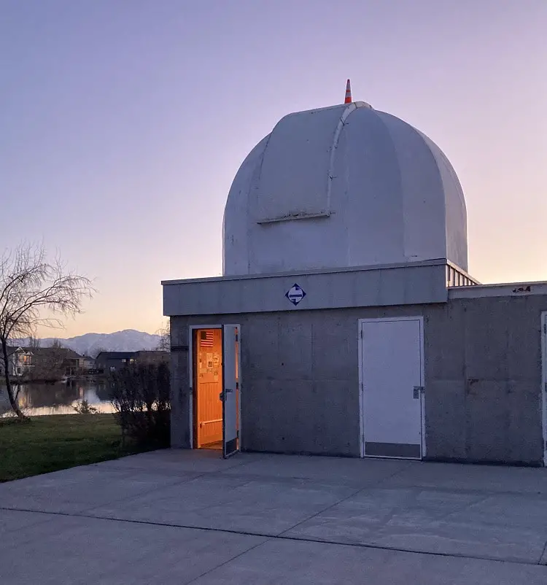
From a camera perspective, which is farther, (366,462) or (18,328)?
(18,328)

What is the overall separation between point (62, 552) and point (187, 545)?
108 cm

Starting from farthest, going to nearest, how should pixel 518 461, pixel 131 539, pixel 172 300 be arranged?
1. pixel 172 300
2. pixel 518 461
3. pixel 131 539

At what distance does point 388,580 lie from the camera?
5090 millimetres

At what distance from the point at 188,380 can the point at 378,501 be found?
18.7 ft

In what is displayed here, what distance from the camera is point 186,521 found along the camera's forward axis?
23.2 feet

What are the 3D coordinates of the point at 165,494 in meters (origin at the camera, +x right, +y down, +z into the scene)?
(-1.32, 2.47, 8.49)

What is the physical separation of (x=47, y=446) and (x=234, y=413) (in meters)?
4.09

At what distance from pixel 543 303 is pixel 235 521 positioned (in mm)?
5740

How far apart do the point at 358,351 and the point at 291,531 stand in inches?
202

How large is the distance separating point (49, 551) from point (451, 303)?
274 inches

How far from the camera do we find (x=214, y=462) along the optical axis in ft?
36.3

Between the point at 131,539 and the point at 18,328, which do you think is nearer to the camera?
the point at 131,539

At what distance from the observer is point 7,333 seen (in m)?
19.1

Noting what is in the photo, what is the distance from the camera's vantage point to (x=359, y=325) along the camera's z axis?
37.4ft

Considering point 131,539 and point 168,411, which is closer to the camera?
point 131,539

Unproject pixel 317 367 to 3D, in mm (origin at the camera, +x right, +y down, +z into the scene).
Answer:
(741, 1268, 11680)

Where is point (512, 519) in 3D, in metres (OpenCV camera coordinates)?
(2.36, 2.25, 6.87)

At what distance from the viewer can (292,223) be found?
12852mm

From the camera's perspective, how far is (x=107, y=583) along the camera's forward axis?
17.1 feet

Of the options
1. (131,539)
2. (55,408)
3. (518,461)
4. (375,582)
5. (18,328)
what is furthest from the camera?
(55,408)

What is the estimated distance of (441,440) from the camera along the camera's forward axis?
35.0ft

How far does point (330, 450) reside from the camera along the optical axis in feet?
37.6
